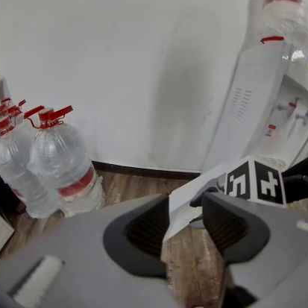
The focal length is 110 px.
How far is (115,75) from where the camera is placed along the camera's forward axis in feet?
1.444

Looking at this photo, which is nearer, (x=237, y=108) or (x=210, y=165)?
(x=237, y=108)

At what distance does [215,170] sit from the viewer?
331 mm

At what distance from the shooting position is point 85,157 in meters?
0.469

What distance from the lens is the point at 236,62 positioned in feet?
1.015

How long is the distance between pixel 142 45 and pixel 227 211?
1.879ft

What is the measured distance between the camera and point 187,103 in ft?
1.551

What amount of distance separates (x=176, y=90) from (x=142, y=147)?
0.358 meters

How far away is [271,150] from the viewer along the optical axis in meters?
0.275

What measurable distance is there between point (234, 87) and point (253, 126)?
0.244 meters

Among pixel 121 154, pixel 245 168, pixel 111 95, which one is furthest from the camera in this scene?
pixel 121 154

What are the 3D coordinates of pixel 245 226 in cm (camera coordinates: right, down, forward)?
(5.2, 4.7, 4.9)

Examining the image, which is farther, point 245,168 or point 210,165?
point 210,165

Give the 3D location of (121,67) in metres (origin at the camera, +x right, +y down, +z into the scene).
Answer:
(-0.159, -0.369, 0.415)

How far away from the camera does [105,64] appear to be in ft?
1.354

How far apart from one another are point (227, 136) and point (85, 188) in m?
0.660

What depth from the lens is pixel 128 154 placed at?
0.696m

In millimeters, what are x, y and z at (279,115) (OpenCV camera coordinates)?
(391, -113, 203)

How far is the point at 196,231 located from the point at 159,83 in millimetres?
742

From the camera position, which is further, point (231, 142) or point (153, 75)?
point (153, 75)

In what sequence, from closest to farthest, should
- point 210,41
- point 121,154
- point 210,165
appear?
point 210,41 → point 210,165 → point 121,154

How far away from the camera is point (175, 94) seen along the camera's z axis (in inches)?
17.91

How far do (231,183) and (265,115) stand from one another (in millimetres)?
257
